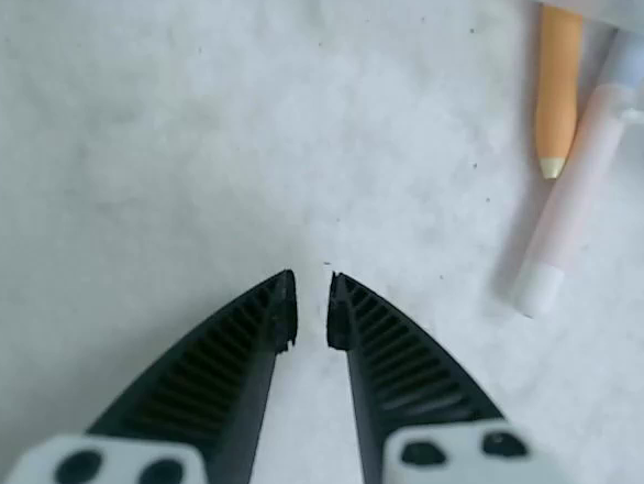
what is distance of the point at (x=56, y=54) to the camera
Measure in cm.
approx. 15.8 centimetres

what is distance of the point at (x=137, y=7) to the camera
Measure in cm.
approx. 16.2 centimetres

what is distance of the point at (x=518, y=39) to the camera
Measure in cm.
approx. 18.0 centimetres

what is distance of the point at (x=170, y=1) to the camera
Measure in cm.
approx. 16.4 centimetres

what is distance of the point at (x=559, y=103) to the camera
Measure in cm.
approx. 17.5 centimetres

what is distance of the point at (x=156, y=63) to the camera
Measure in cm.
approx. 16.3 centimetres

